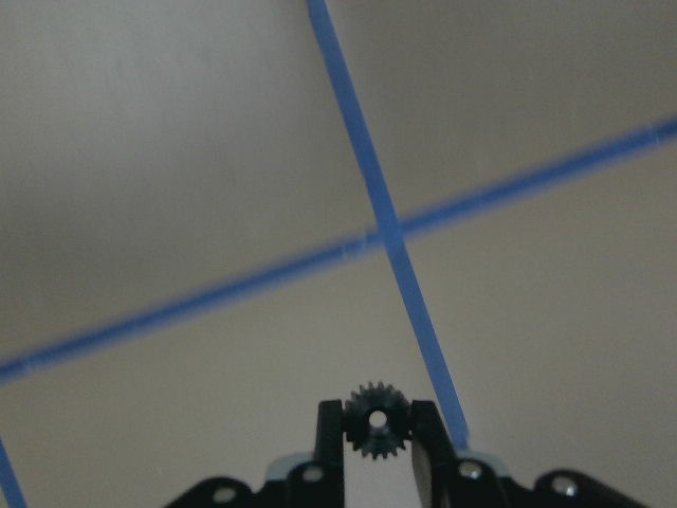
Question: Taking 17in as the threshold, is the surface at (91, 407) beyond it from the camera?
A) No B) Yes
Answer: A) No

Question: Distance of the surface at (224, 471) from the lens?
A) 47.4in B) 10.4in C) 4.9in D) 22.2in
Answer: B) 10.4in

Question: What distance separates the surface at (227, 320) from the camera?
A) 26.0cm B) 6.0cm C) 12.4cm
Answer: A) 26.0cm

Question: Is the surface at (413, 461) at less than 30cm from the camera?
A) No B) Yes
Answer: B) Yes

